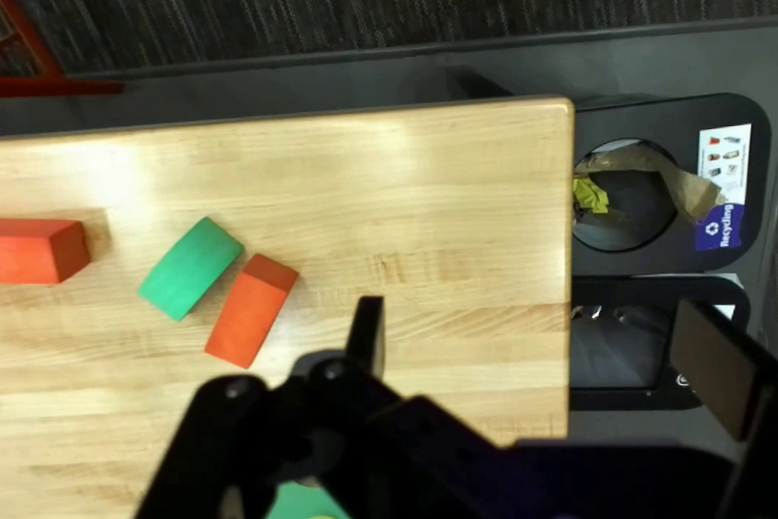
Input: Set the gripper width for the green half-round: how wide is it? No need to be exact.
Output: I'd say 0.04 m.
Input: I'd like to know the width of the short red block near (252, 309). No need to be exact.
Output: Probably around 0.04 m.
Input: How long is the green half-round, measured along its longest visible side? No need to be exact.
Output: 0.07 m or so.
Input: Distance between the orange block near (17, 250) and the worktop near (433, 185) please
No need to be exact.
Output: It's about 0.29 m.
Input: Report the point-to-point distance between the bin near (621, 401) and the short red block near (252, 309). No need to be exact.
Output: Roughly 0.85 m.
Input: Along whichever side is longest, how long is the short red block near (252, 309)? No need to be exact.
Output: Maybe 0.08 m.
